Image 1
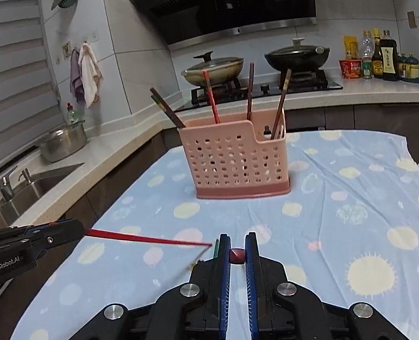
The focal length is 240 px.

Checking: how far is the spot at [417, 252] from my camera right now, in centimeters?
That's 22.0cm.

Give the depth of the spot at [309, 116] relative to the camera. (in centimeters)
Close to 86.7cm.

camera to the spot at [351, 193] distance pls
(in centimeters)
It's roughly 37.0cm from the lens.

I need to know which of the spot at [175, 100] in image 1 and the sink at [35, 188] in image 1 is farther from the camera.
The spot at [175, 100] in image 1, I'd say.

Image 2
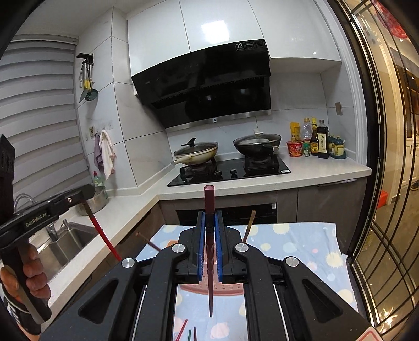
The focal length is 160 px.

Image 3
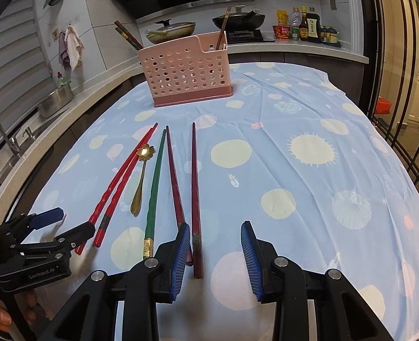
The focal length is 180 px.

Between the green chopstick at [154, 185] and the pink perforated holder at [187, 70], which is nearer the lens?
The green chopstick is nearer the lens.

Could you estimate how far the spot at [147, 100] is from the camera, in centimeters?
Close to 44.8cm.

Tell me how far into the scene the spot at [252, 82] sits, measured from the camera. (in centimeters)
Maybe 41.2cm.

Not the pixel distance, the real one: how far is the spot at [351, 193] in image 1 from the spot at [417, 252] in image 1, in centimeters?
Straight line: 16.5cm.

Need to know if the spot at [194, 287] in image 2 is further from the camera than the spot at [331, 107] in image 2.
Nope

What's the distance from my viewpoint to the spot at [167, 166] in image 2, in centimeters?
Its depth is about 135.2cm.

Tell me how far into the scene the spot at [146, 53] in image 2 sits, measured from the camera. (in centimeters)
Around 81.3cm.

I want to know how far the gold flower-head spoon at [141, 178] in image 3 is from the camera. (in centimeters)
Estimated at 22.4cm.

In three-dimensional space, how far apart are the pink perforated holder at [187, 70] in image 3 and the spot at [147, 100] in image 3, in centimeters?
Estimated: 16.8cm.

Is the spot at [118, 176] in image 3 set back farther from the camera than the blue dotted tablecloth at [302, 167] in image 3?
Yep

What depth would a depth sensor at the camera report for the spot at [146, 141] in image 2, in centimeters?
It's 110.6cm away.

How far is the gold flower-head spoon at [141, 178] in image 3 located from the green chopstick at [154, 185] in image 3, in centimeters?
I get 2.8cm.

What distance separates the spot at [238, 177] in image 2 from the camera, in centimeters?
About 91.5cm from the camera.

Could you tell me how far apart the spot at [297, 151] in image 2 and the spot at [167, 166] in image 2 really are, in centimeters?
Somewhere around 104.8cm.

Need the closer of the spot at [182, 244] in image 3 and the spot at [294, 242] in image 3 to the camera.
The spot at [182, 244] in image 3 is nearer.

